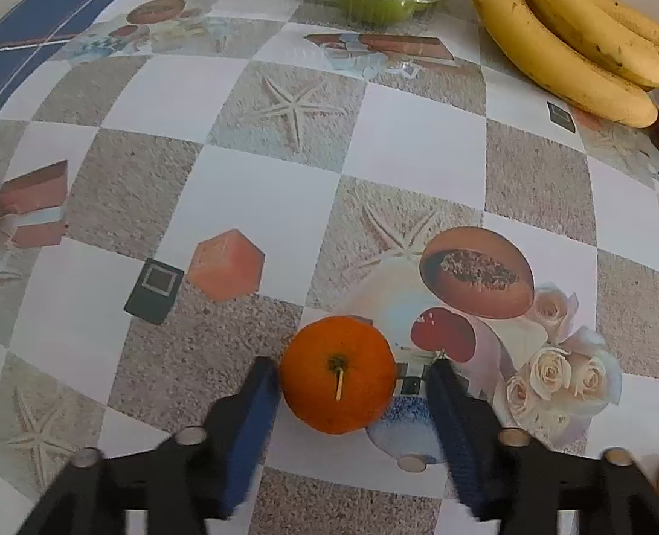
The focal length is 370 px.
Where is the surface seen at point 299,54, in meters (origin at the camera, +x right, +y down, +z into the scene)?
(-0.019, -0.124, 0.190)

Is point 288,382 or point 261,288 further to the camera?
point 261,288

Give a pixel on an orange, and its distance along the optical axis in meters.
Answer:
[339, 374], 0.103 meters

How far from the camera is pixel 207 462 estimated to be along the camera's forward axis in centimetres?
7.2

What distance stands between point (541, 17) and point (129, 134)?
0.862 feet

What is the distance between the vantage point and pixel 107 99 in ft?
0.564

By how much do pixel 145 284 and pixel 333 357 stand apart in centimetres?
8.7

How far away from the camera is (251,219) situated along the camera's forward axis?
0.152 m

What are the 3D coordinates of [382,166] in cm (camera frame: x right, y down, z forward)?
(2.4, -4.6, 16.4)

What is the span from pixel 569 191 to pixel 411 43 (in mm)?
136

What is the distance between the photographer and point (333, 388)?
0.102 metres

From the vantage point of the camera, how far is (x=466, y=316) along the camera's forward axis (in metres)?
0.141

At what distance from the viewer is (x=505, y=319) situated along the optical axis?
0.141 meters

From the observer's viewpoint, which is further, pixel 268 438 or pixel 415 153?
pixel 415 153

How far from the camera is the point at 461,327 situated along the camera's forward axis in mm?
140

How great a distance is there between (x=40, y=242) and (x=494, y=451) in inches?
7.99

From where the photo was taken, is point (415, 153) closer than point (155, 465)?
No

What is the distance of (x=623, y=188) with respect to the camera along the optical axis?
0.559 feet
